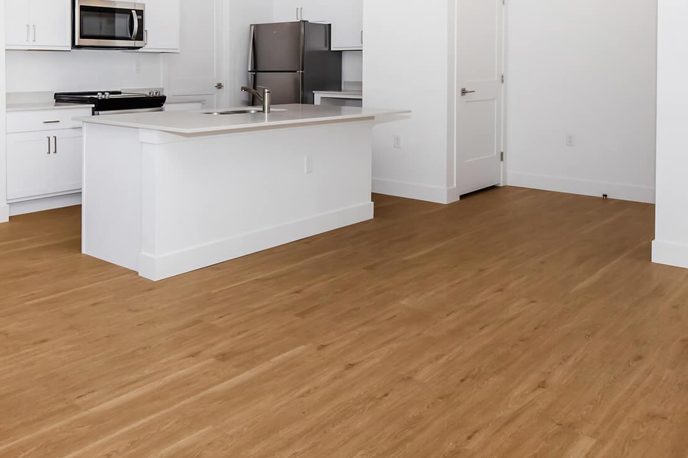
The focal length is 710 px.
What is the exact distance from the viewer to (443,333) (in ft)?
10.9

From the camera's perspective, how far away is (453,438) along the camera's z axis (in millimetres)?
2461

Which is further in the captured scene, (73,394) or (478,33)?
(478,33)

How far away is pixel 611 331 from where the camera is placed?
11.5 ft

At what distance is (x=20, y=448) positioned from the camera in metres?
2.12

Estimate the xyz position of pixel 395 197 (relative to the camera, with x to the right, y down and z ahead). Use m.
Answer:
(0.41, -0.30, 6.46)

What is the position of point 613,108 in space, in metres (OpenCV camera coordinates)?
(2.22, -1.06, 6.55)

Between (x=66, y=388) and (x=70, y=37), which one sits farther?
(x=70, y=37)

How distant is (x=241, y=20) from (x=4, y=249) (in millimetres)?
4157

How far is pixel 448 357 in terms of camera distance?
10.1 feet

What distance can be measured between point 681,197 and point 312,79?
3641 millimetres

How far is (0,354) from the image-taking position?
274cm

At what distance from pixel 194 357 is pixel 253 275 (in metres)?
1.14

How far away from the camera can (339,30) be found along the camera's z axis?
7344 millimetres

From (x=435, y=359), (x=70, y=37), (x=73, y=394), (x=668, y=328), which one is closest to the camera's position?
(x=73, y=394)

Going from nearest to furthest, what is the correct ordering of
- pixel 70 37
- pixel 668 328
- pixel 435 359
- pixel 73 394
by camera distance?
pixel 73 394 → pixel 435 359 → pixel 668 328 → pixel 70 37

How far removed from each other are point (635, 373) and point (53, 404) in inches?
85.1

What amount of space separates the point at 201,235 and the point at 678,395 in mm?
2301

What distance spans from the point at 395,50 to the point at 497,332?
11.3ft

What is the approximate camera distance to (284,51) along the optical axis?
7.14 metres

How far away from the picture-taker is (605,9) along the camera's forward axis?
253 inches

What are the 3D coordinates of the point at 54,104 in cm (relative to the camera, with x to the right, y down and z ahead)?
(-237, -100, 547)
